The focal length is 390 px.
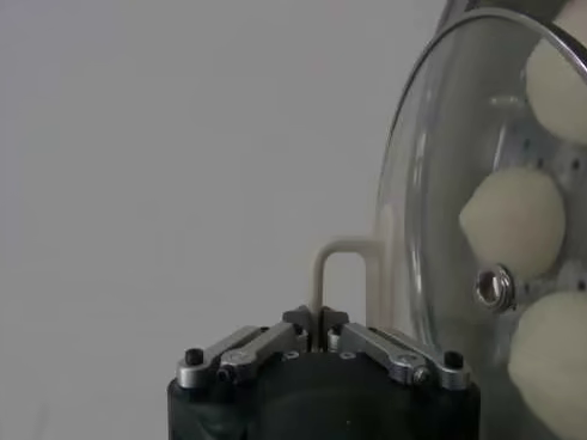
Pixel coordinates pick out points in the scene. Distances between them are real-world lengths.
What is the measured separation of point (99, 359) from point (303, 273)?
264 mm

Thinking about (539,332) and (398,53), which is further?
(398,53)

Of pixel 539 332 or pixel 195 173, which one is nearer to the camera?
pixel 539 332

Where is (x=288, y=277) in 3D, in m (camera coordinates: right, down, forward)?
(-0.006, 0.070, 0.477)

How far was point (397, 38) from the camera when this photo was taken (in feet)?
1.624

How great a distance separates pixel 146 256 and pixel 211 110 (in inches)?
7.57

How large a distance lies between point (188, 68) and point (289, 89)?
0.413ft

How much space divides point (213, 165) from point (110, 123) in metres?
0.133

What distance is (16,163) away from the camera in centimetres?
46.5

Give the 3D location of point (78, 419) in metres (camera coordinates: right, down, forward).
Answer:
(-0.257, 0.237, 0.461)

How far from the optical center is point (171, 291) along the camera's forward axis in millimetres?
470

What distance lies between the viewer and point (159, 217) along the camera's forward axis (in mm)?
472

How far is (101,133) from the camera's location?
469mm

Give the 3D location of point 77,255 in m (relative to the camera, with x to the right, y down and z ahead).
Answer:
(-0.260, 0.042, 0.467)

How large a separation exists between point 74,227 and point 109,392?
0.201 meters

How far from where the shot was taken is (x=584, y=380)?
0.534ft

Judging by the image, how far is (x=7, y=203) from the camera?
0.464 meters

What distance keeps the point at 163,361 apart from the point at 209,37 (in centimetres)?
39.5

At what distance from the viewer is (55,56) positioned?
1.536ft

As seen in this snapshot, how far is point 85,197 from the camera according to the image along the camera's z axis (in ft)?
1.536
